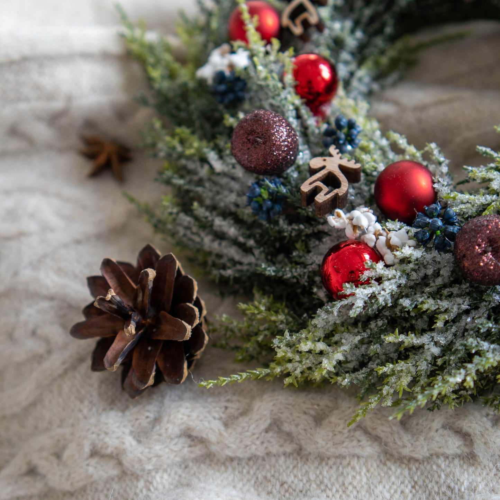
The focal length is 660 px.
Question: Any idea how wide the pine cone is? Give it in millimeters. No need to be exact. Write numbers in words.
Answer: Fifty-five millimetres.

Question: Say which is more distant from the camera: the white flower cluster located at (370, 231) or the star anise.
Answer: The star anise.

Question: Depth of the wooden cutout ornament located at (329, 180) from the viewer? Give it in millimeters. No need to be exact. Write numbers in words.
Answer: Two hundred fifty-nine millimetres.

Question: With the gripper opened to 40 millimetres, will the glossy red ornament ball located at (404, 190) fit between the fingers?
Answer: Yes.

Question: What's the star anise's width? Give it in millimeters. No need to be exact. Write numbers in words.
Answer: Twenty-six millimetres.

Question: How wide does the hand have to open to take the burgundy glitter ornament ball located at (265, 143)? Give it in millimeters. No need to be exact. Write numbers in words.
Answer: Twenty-seven millimetres.

